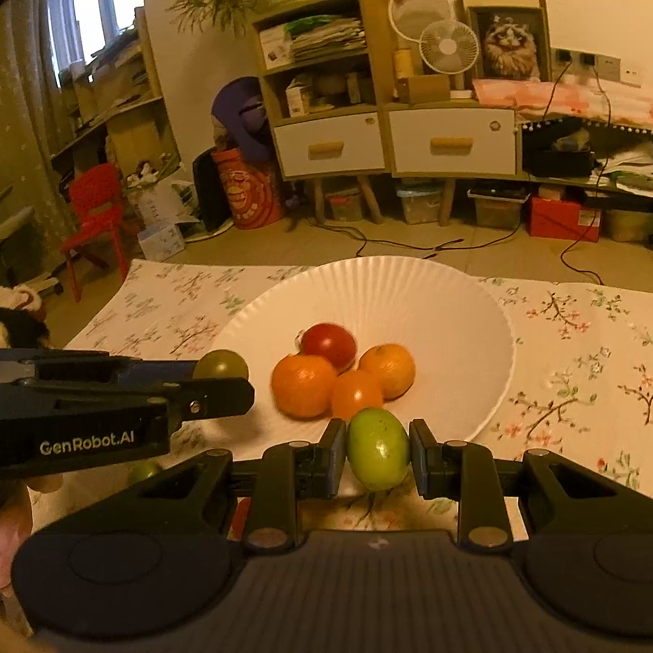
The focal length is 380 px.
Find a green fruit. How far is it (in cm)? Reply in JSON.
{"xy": [378, 445], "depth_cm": 13.2}
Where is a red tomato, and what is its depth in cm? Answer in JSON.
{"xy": [330, 341], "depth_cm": 25.5}
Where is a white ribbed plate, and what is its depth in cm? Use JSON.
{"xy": [428, 307], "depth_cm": 28.2}
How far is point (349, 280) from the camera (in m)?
0.314
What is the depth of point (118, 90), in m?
1.342
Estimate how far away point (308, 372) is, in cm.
22.2
